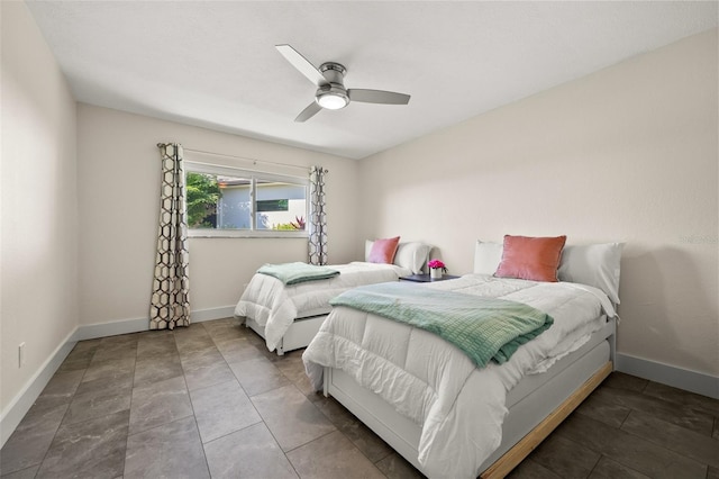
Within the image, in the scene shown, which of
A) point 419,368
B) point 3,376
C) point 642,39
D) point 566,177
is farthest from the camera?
point 566,177

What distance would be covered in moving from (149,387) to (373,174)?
12.9ft

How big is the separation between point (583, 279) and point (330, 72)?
259 cm

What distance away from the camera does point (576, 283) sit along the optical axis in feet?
7.47

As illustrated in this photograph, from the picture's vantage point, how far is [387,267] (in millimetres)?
3738

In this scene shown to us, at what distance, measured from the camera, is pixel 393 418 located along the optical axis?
1.42 metres

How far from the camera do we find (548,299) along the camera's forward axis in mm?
1783

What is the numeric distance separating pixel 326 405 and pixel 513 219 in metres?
2.49

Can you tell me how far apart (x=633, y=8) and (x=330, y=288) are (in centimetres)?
299

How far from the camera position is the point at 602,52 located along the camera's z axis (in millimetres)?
2191

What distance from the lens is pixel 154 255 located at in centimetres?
336

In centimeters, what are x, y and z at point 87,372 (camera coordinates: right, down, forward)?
(-214, 104, 226)

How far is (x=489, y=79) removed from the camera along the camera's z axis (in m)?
2.53

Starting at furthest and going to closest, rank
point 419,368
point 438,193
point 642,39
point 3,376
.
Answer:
1. point 438,193
2. point 642,39
3. point 3,376
4. point 419,368

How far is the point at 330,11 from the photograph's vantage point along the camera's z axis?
1780 millimetres

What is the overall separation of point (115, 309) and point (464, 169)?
426 centimetres

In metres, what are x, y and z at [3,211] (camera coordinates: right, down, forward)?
(-1.90, -0.15, 1.54)

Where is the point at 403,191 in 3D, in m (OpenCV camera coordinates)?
(0.66, -0.71, 4.30)

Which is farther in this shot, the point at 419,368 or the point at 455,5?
the point at 455,5

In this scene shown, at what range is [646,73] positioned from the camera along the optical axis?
87.0 inches

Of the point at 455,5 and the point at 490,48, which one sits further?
the point at 490,48

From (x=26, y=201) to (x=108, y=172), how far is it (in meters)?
1.54

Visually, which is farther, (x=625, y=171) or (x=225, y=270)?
(x=225, y=270)
